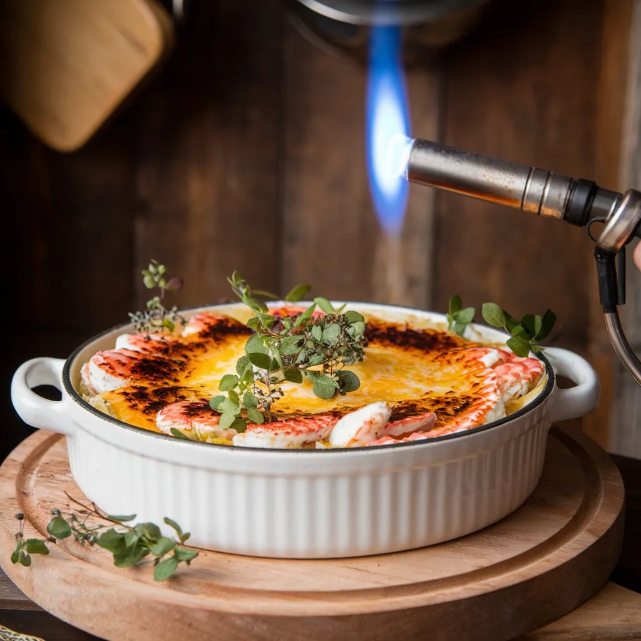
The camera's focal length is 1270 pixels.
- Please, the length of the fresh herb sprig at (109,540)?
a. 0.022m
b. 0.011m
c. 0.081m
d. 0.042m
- c.
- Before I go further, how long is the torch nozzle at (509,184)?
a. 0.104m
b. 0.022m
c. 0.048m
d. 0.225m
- a.
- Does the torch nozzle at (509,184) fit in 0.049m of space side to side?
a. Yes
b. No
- a.
